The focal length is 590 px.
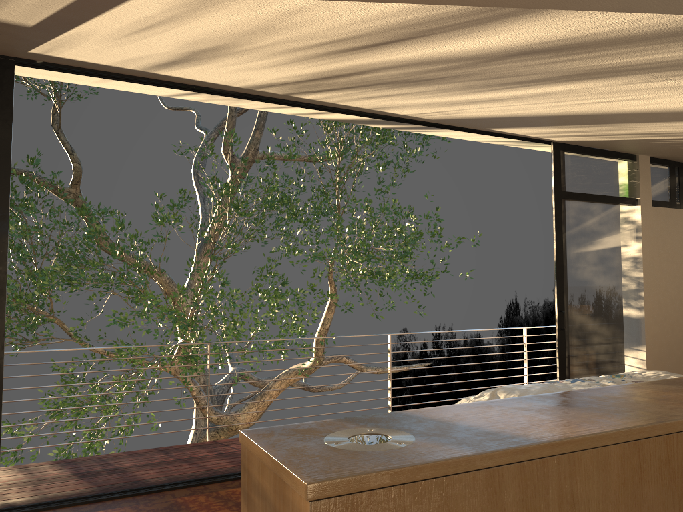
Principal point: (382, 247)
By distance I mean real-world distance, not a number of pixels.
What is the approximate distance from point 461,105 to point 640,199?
2.76 m

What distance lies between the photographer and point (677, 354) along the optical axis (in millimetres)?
5775

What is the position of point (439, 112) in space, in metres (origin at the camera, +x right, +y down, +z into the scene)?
(0.40, -0.94, 4.09)

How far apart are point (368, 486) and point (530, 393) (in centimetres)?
285

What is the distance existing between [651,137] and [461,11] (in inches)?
123

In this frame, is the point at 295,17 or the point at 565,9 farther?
the point at 295,17

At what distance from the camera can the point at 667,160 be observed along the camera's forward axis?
592 cm

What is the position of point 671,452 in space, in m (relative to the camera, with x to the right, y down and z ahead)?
(0.50, 0.35, 1.01)

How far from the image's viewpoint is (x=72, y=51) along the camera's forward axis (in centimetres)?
302

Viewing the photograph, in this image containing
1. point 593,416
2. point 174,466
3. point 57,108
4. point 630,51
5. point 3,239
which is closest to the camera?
point 593,416

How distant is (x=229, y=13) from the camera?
7.24 feet

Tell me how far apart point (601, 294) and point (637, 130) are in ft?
5.60

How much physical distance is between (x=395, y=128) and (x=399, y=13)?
3156 mm

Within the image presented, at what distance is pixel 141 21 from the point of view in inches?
94.3

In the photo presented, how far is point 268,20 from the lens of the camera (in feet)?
7.42

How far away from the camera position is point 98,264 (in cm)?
722

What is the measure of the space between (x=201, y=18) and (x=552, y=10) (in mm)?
1322

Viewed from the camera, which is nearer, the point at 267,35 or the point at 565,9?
the point at 565,9

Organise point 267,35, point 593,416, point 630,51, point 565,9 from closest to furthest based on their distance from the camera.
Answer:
point 593,416
point 565,9
point 630,51
point 267,35

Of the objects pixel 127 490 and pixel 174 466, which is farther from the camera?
pixel 174 466

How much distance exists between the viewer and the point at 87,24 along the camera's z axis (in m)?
2.50

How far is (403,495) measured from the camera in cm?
76

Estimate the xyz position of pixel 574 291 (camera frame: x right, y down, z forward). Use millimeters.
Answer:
(1696, 388, 5213)
